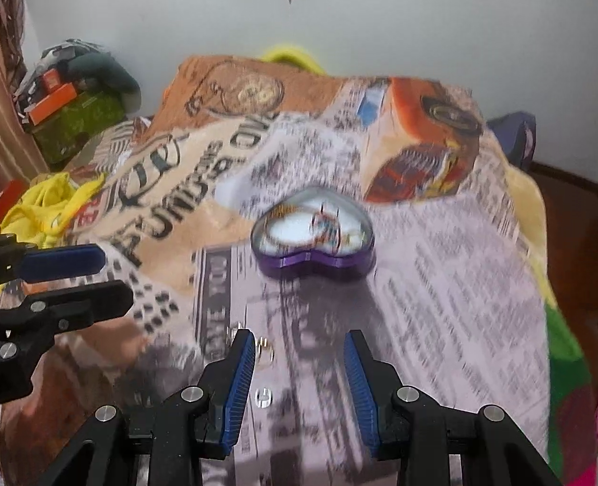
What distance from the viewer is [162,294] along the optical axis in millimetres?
221

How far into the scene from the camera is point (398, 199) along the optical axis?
30.4 centimetres

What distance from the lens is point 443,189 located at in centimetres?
31.2

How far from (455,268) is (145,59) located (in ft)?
5.678

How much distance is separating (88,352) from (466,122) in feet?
2.259

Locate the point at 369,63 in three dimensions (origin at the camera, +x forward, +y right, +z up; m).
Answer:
(1.134, 0.321, 0.829)

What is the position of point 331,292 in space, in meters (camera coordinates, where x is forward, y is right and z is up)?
(0.223, 0.025, -0.038)

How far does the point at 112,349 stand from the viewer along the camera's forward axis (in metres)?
0.163

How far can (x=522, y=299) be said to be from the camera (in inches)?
7.69

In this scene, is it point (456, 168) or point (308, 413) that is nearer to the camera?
point (308, 413)

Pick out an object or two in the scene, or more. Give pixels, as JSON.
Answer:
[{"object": "silver ring", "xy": [263, 397]}]

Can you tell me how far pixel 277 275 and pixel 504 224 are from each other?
0.263 metres

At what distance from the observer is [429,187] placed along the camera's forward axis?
0.322 meters

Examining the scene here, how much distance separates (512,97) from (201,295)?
5.216ft

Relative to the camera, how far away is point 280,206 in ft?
0.876

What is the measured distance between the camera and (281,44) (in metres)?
1.135

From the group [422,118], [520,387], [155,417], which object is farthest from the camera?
[422,118]

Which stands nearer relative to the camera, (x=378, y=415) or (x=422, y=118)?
(x=378, y=415)
